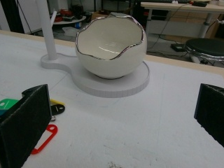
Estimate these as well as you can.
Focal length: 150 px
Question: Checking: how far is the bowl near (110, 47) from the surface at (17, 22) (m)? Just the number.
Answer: 1.21

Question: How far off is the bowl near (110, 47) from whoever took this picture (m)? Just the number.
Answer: 0.33

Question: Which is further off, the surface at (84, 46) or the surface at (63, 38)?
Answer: surface at (63, 38)

